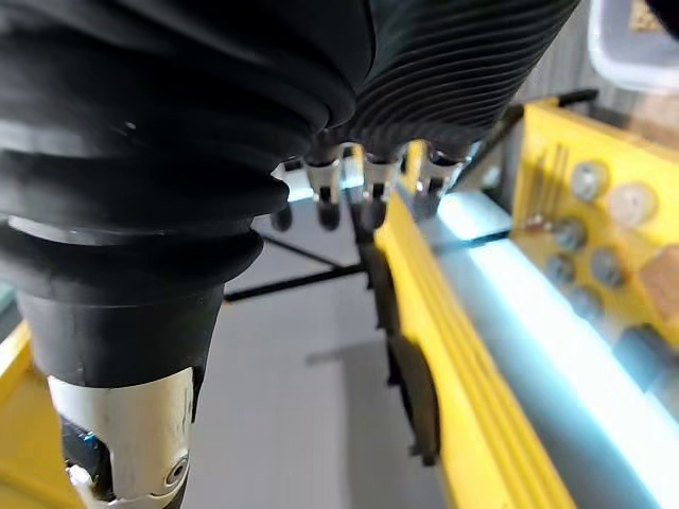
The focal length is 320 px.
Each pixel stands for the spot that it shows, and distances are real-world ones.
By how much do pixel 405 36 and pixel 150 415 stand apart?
0.318 feet

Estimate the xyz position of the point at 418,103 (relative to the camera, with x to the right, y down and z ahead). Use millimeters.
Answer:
(25, -47, 93)

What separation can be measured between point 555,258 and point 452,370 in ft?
2.21

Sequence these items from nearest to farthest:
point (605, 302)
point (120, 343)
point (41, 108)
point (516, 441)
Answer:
1. point (41, 108)
2. point (120, 343)
3. point (516, 441)
4. point (605, 302)

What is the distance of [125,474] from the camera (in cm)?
7.3

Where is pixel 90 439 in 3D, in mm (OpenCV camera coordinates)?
(-49, 35, 66)

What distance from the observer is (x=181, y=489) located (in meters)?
0.10

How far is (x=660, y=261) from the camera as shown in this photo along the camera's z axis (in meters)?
0.56

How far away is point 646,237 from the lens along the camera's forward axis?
1.931ft

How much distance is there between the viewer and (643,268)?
607mm

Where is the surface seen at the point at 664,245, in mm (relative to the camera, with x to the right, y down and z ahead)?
(580, -38, 553)

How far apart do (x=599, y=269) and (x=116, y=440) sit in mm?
903

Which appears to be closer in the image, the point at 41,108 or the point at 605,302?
the point at 41,108

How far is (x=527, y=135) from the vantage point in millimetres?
864

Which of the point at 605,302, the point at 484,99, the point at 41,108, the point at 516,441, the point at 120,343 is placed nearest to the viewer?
the point at 41,108

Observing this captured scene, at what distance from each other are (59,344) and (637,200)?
32.43 inches

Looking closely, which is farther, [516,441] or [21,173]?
[516,441]

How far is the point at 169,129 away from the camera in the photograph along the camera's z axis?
0.04 m

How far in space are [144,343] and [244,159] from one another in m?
0.04

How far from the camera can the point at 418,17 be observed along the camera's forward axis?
0.06 m

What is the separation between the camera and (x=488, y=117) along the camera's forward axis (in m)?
0.10

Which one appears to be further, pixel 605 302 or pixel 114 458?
pixel 605 302
